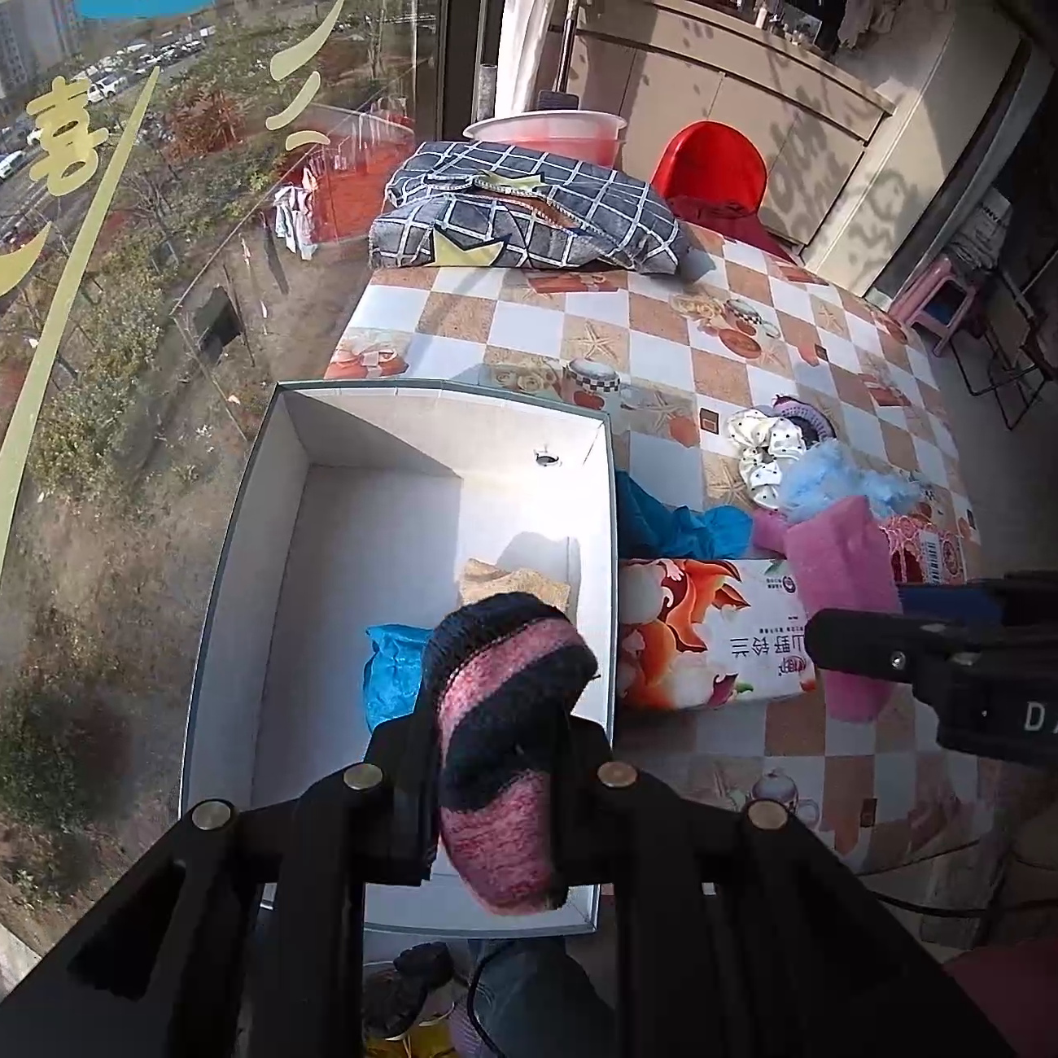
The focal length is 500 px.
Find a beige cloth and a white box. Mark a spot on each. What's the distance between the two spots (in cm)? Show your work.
Beige cloth: at (482, 578), depth ≈ 30.6 cm
White box: at (369, 487), depth ≈ 35.6 cm
Difference across the image ≈ 10.5 cm
Depth difference = 35.6 − 30.6 = 5.0 cm
Straight-line distance = √(difference across the image² + depth difference²) = √(10.5² + 5.0²) = 11.6 cm
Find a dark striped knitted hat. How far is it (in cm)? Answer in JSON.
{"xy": [504, 666], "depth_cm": 9.1}
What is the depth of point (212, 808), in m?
0.066
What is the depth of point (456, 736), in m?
0.084
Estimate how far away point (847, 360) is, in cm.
47.1
